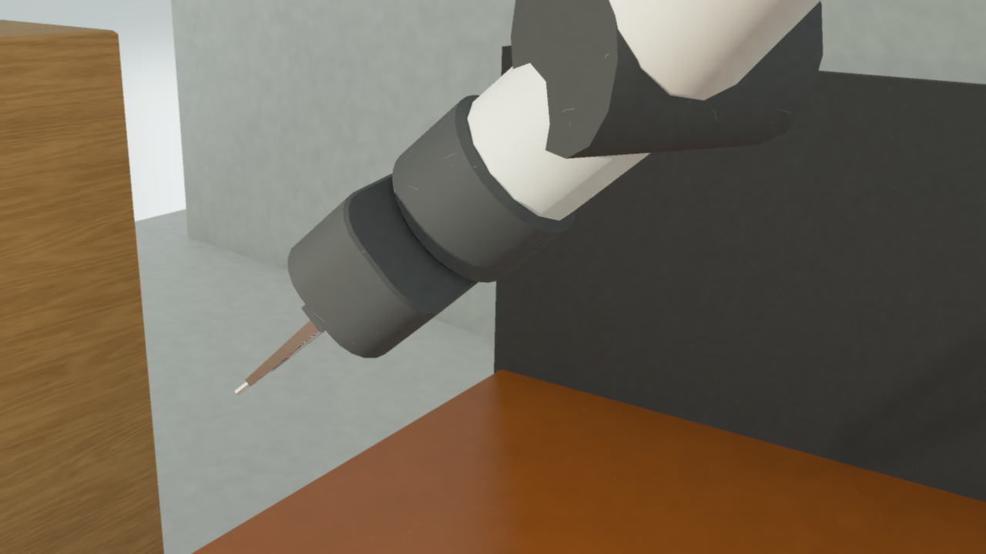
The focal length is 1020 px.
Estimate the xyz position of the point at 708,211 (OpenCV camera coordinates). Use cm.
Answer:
(25.3, -7.6, 119.7)

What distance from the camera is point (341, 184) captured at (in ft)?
14.49

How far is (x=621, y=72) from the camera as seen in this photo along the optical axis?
31.6cm

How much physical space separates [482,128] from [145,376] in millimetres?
990

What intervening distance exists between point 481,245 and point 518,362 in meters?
1.03

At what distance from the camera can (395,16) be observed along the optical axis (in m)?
3.98

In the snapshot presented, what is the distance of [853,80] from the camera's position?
1071 mm

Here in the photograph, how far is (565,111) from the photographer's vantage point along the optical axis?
0.35 meters

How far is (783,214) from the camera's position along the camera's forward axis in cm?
114.8

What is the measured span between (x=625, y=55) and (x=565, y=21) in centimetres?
3.5

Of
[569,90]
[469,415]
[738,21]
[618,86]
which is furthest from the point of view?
[469,415]

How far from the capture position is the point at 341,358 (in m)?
3.80

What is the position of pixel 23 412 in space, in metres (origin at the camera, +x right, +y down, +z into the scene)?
(-0.515, 0.149, 1.117)

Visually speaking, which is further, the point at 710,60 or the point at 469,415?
the point at 469,415

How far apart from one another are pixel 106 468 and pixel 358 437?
1.99m

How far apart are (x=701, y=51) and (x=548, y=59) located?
7.4 cm

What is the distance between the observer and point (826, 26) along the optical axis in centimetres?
289.3

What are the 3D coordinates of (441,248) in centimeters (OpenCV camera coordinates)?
(-2.0, -1.1, 39.0)

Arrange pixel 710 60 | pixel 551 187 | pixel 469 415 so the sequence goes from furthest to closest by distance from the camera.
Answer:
pixel 469 415 > pixel 551 187 > pixel 710 60

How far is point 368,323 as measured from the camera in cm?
38.0

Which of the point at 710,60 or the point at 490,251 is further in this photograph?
the point at 490,251

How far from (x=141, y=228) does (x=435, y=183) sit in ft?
17.75
